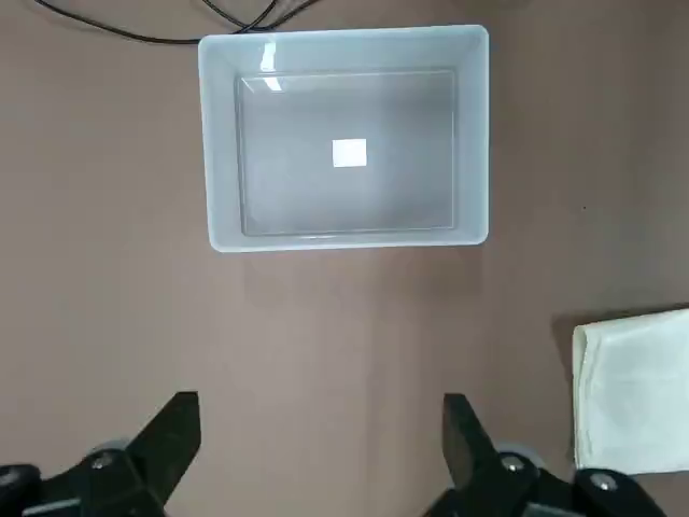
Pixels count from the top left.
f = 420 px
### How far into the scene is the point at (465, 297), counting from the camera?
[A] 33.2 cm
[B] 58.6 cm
[B] 58.6 cm

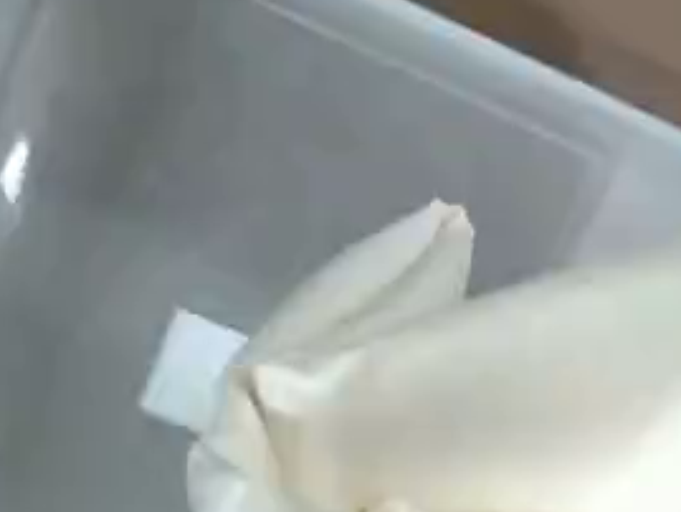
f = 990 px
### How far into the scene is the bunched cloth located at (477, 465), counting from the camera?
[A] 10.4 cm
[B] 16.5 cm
[B] 16.5 cm

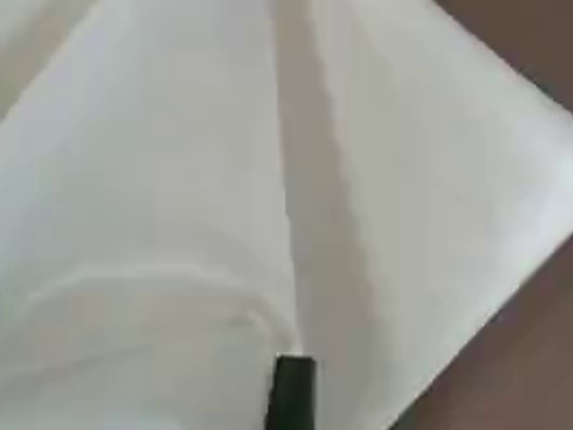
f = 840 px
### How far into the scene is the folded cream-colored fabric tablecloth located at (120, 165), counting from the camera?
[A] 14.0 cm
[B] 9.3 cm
[A] 14.0 cm

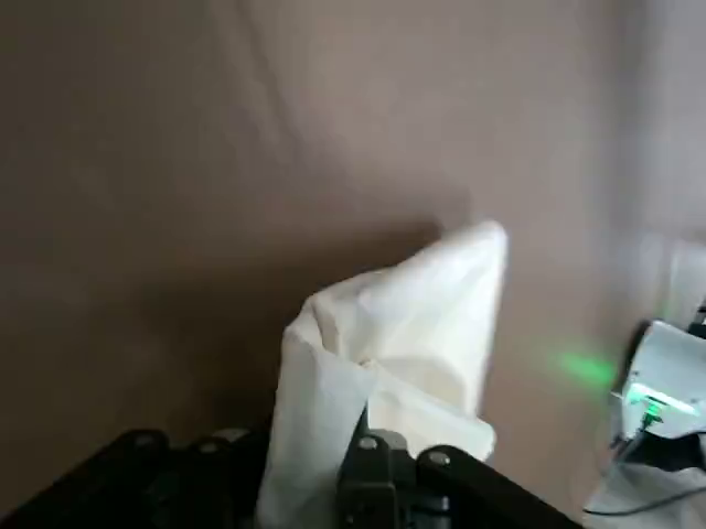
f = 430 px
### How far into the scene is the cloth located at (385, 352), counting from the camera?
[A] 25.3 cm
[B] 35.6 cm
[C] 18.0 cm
[C] 18.0 cm

